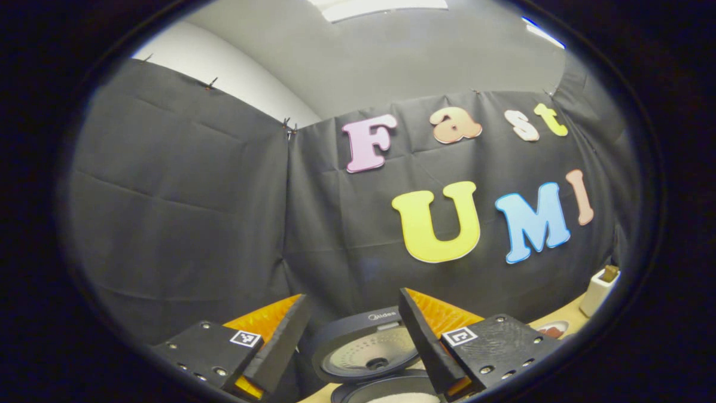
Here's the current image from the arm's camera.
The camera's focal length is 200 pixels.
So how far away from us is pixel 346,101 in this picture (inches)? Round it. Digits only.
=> 97
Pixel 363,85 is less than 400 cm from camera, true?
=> Yes.
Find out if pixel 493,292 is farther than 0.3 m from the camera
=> Yes.
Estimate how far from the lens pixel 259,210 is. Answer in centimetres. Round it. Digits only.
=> 82
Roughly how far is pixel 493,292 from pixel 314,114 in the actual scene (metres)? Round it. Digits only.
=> 3.19
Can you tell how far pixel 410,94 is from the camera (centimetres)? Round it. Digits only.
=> 217
